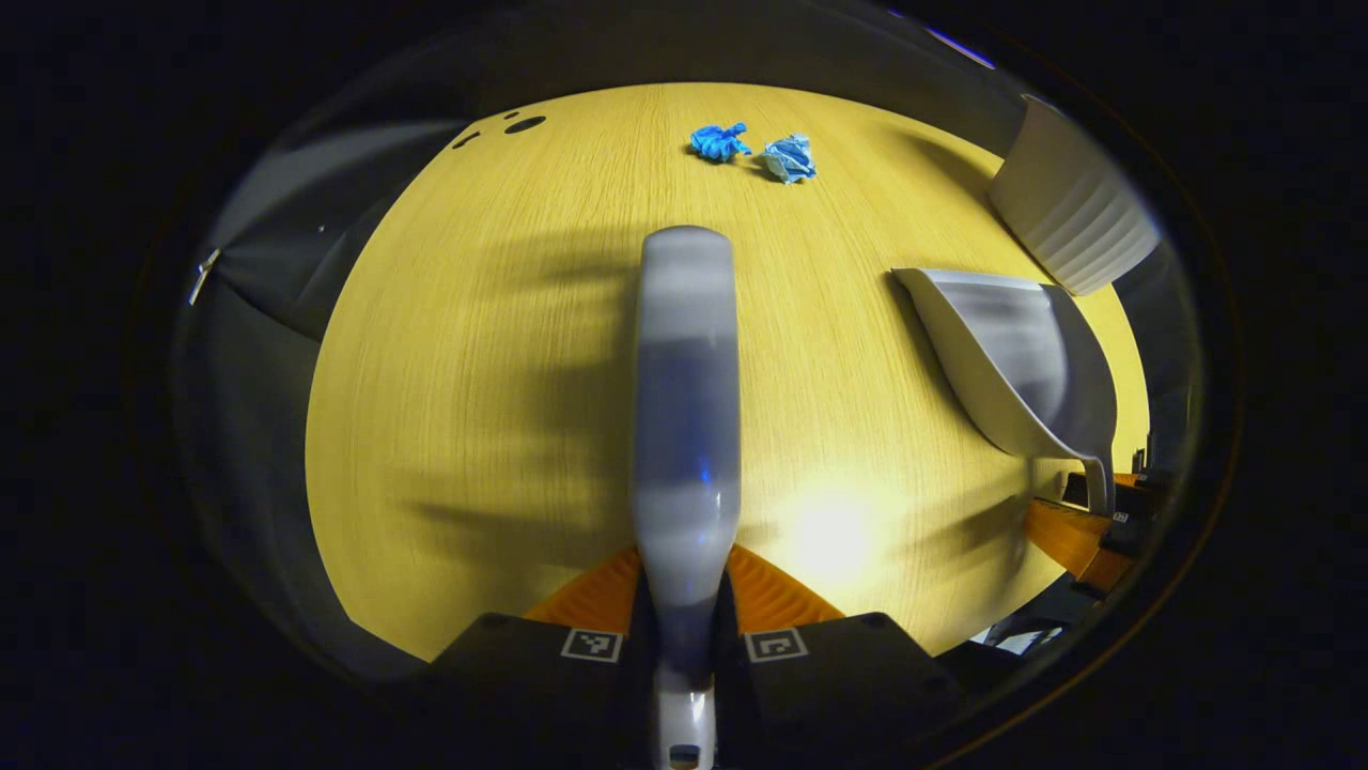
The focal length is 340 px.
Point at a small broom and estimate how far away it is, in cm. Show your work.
Location: (686, 406)
Edges: (632, 498), (740, 498)
Apparent size = 740 - 632 = 108 px
True size ≈ 3.4 cm
Distance from the camera = focal length × true size / apparent size = 340 × 3.4 / 108 = 10.7 cm
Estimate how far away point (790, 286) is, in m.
0.180
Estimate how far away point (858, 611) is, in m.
0.128
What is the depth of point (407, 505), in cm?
14.2
